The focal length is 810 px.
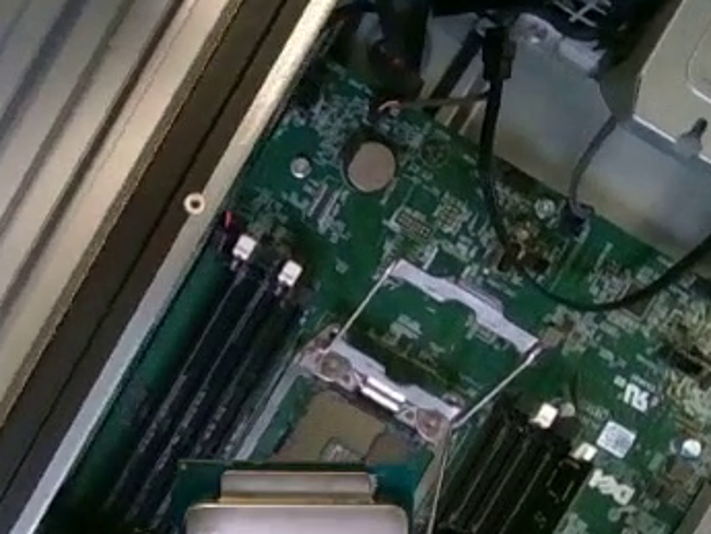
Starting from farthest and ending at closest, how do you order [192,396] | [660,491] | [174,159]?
[660,491], [192,396], [174,159]

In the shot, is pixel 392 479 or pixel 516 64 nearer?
pixel 392 479

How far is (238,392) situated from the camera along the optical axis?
327mm

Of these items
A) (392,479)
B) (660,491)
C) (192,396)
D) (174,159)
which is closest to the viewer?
(392,479)

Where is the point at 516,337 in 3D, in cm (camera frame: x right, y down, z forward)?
(5.5, 2.5, 29.3)

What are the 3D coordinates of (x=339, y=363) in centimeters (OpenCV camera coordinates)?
(-0.7, 3.9, 32.4)

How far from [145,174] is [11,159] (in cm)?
19.8

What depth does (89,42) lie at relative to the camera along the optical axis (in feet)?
1.144

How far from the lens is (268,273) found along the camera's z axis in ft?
1.059

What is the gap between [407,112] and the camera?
13.43 inches

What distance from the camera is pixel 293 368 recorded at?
330mm

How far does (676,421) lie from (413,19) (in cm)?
19.9

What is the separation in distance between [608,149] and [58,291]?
0.244 m

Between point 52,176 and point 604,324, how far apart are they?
242 mm

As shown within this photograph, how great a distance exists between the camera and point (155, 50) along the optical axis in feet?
1.155

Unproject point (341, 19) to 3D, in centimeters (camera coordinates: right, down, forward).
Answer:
(-0.7, -10.1, 34.0)

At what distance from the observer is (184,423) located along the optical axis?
1.062ft

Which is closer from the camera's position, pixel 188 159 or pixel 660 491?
pixel 188 159

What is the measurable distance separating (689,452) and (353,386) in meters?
0.137

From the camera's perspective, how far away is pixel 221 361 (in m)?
0.326

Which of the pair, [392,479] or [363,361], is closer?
[392,479]

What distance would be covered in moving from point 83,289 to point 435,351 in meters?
0.191

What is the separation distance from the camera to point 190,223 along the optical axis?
0.589ft
